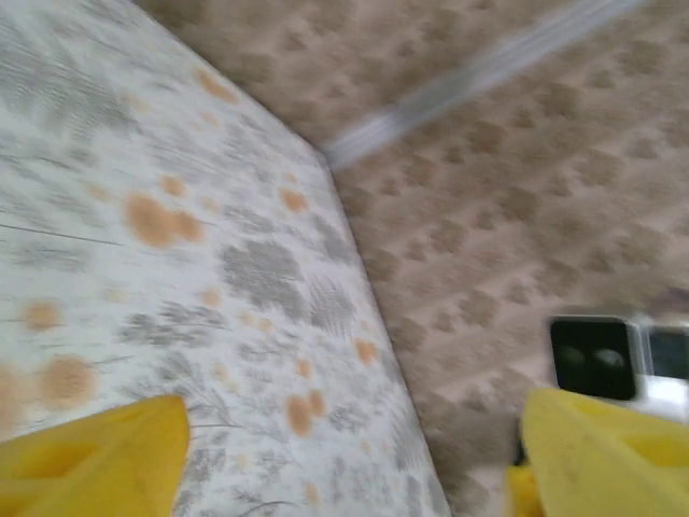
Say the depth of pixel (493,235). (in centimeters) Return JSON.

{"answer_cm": 74.2}

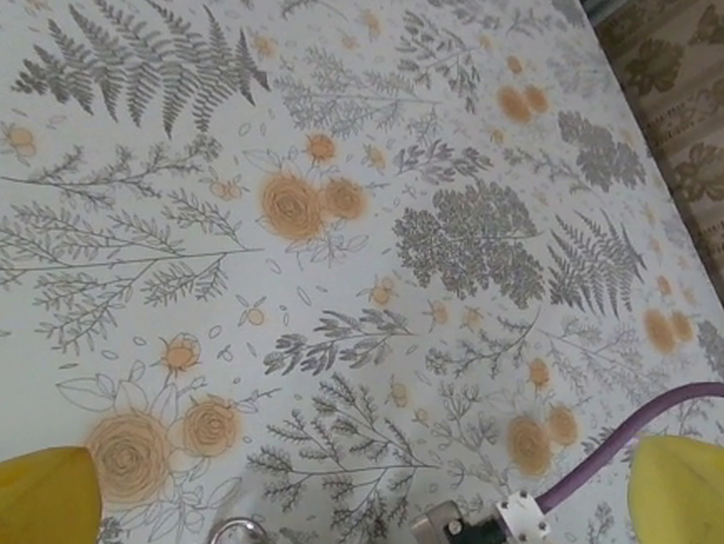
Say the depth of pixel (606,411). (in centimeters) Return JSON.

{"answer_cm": 49.5}

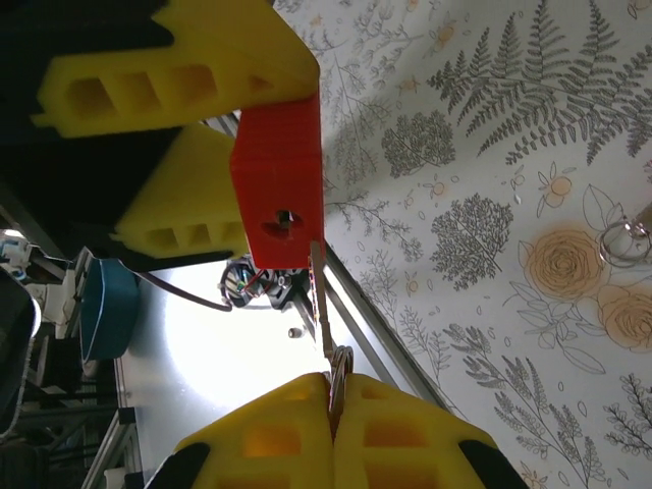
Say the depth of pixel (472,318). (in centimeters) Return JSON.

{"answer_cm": 24.9}

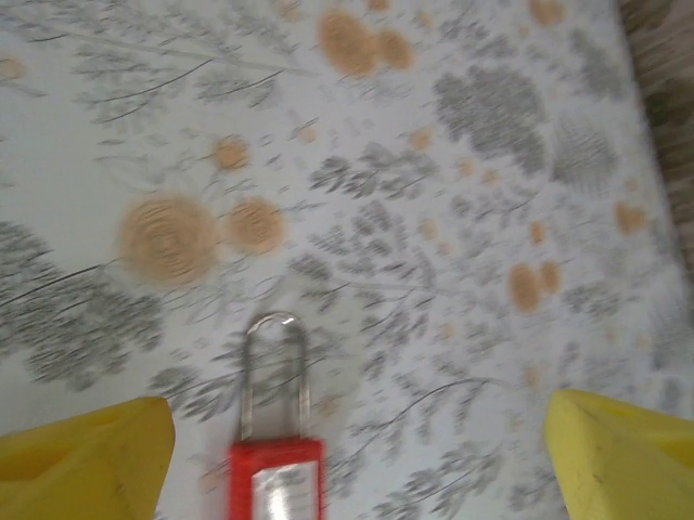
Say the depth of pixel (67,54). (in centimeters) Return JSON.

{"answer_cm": 17.7}

